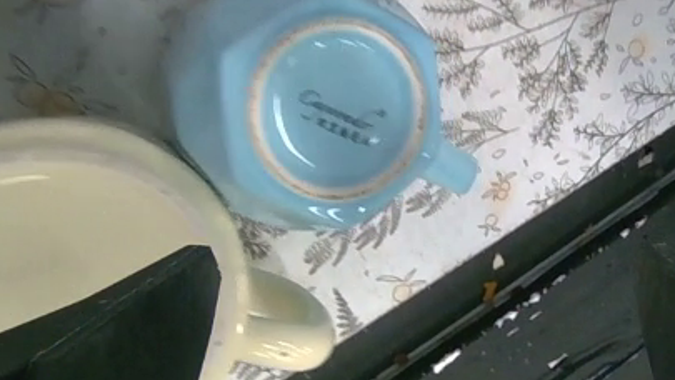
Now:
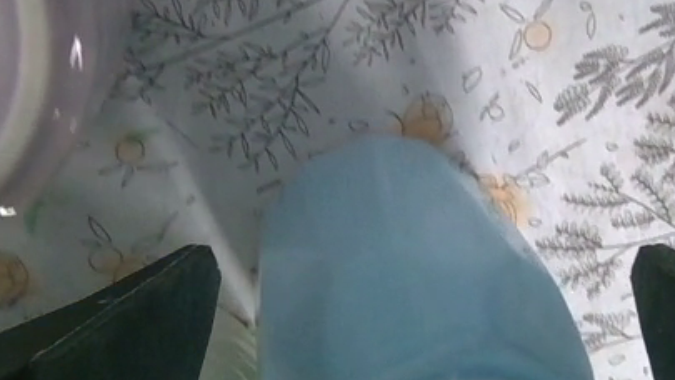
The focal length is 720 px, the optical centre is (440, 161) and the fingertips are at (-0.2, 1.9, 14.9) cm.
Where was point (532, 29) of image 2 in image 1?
out of view
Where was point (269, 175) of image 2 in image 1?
[167, 4]
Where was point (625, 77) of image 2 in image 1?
out of view
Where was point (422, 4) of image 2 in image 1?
out of view
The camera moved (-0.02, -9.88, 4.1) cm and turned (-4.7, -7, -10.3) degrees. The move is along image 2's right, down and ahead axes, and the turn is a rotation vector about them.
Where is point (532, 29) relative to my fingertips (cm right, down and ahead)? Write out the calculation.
In image 1: out of view, so can't triangulate
Depth ≈ 23.3 cm
Right of the camera = (x - centre x) × depth / focal length = (532 - 440) × 23.3 / 720 = 3.0 cm
Down from the camera = (y - centre y) × depth / focal length = (29 - 161) × 23.3 / 720 = -4.3 cm
Offset = (right, down, depth) - fingertips = (3.0, -4.3, 23.3) - (-0.2, 1.9, 14.9) = (3.2, -6.2, 8.4) cm
Between the fingers? no
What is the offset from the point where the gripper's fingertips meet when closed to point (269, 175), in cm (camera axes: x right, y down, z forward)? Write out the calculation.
In image 1: (167, 4)
Lens distortion: small
Corrected for the turn = (167, 4) rotated by (4.7, 7, 10.3) degrees = (295, -91)
Parallax in y = -91 - 175 = -266 px
Pixels from centre = -91 - 161 = -252 px
Depth = (focal length × move down - pixels from centre × move ahead) / parallax = (720 × (-9.88) - (-252) × 4.1) / (-266) = (-7113.6 - (-1033.2)) / (-266) = -6080.4 / (-266) = 22.9 cm
Right of the camera = (x - centre x) × depth / focal length = (269 - 440) × 22.9 / 720 = -5.4 cm
Down from the camera = (y - centre y) × depth / focal length = (175 - 161) × 22.9 / 720 = 0.4 cm
Offset = (right, down, depth) - fingertips = (-5.4, 0.4, 22.9) - (-0.2, 1.9, 14.9) = (-5.2, -1.5, 8.0) cm
Between the fingers? no
